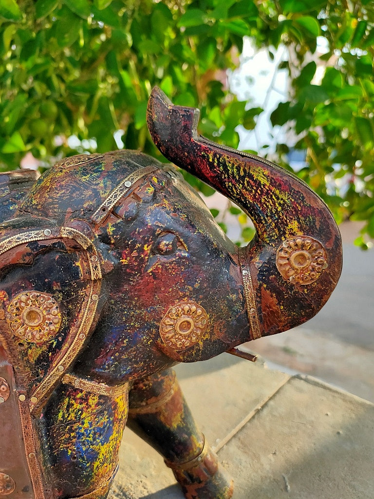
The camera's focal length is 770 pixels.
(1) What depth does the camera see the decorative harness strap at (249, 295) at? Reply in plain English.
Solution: Maybe 48.7cm.
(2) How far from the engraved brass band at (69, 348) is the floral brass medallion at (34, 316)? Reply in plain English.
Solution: roughly 2.9cm
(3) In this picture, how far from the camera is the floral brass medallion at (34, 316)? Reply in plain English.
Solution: It's roughly 46.2cm from the lens.
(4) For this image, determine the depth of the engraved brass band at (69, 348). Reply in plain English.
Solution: Roughly 47.0cm.
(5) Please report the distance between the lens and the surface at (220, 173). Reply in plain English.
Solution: Roughly 48.3cm from the viewpoint.
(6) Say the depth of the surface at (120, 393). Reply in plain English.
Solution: Roughly 50.1cm from the viewpoint.
